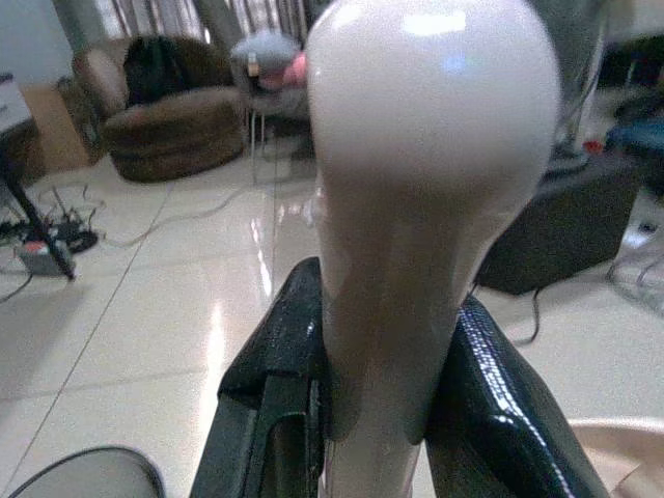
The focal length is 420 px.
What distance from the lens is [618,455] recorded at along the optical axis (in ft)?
1.29

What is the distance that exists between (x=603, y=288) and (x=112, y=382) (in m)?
1.15

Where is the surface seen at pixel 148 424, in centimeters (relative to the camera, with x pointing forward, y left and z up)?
(84.2, 37.1, -35.4)

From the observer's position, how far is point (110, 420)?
0.86m

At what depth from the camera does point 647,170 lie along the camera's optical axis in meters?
1.08

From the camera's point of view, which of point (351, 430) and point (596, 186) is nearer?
point (351, 430)

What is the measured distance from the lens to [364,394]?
6.7 centimetres

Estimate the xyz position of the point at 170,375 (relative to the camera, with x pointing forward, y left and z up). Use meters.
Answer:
(0.938, 0.365, -0.283)

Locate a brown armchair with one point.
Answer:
[165,115]

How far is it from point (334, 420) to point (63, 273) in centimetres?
146.8

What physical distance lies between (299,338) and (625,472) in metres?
0.47

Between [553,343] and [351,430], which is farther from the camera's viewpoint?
[553,343]

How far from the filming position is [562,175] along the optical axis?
0.93m

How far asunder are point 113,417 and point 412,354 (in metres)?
0.99

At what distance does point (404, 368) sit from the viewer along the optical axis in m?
0.06

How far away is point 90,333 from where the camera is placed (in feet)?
3.53

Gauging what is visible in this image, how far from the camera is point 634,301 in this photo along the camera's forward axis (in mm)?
955

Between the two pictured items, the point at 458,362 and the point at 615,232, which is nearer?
the point at 458,362
